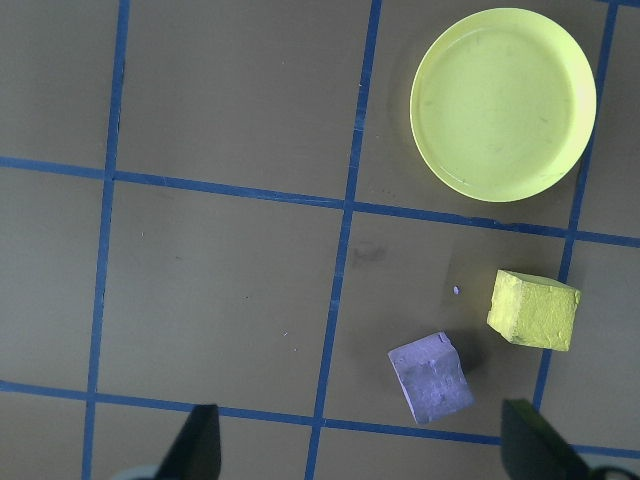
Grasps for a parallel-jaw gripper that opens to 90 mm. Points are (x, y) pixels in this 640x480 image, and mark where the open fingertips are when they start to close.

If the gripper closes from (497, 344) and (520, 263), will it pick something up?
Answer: Yes

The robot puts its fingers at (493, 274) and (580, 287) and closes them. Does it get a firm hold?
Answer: Yes

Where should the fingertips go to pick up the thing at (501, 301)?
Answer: [[514, 348], [549, 266]]

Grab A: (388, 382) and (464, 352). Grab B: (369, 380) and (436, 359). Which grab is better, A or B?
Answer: A

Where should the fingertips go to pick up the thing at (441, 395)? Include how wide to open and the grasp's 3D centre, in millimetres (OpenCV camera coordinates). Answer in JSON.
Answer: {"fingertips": [[391, 388], [466, 360]], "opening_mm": 83, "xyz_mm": [108, 140, 479]}

